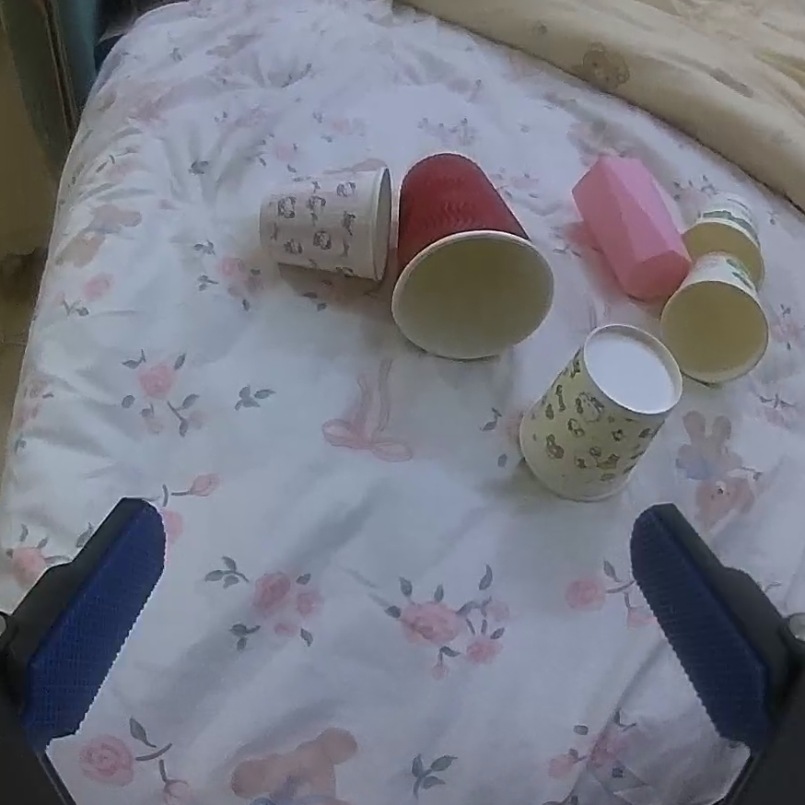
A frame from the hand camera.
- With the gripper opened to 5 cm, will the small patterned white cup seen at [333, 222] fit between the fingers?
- no
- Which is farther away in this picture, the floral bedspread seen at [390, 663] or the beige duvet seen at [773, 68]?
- the beige duvet
